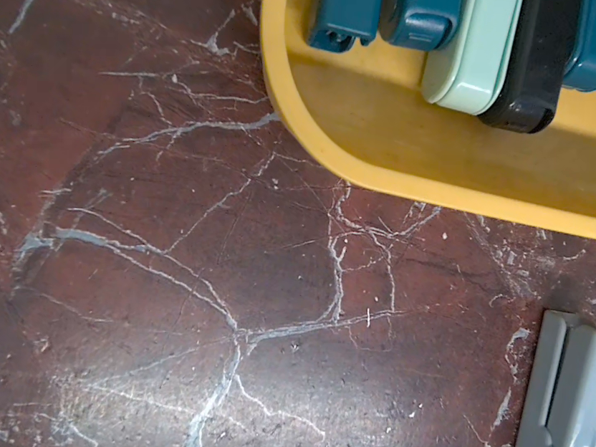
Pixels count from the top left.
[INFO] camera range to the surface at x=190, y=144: 22 cm
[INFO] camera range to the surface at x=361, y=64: 23 cm
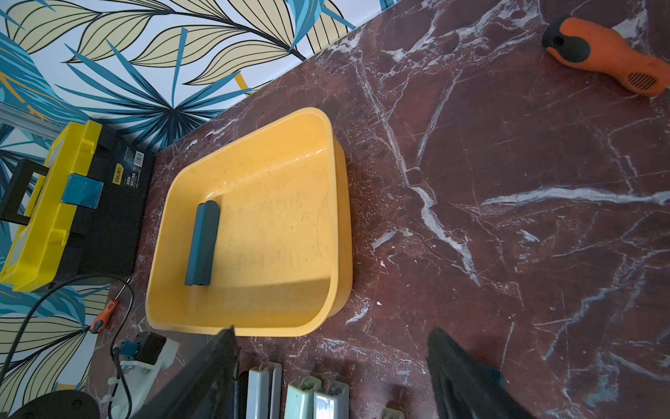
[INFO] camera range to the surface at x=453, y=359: 8 cm
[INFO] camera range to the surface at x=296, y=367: 29 cm
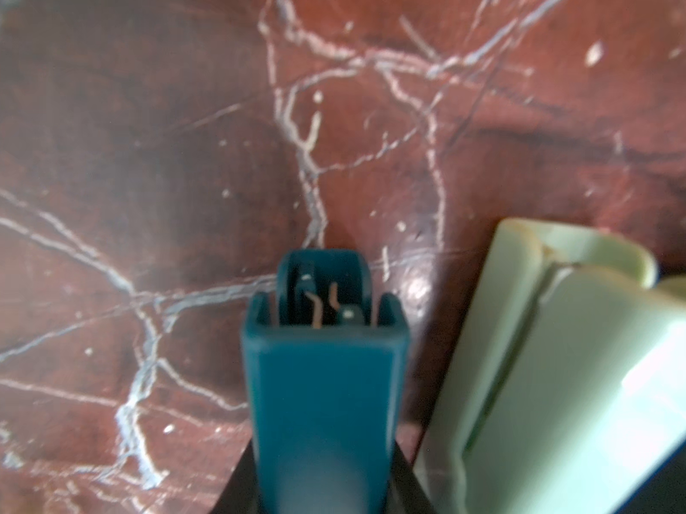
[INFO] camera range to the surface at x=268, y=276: 8 cm
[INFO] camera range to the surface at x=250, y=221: 7 cm
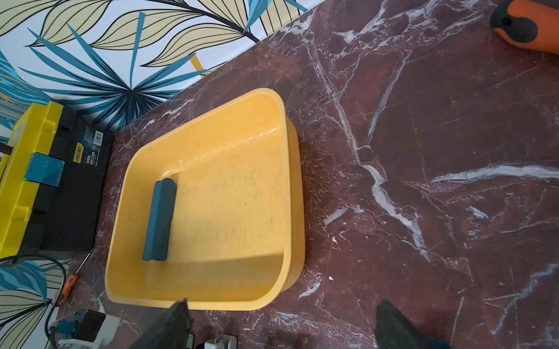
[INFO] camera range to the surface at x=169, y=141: 41 cm
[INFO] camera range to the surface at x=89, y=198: 60 cm
